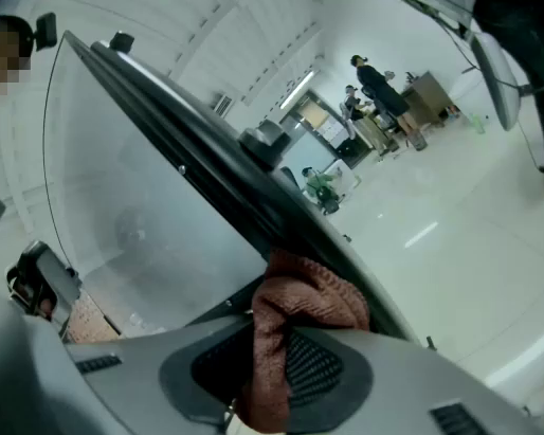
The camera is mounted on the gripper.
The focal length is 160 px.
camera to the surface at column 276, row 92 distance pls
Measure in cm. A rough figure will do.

362

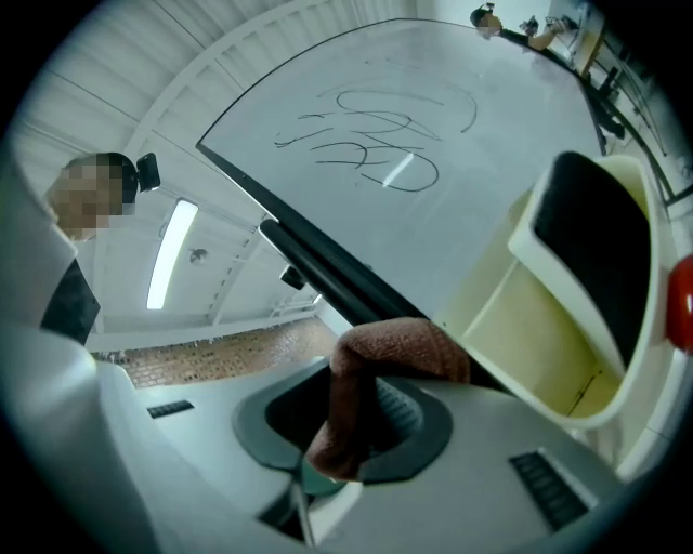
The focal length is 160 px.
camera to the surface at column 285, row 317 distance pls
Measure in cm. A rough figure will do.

397

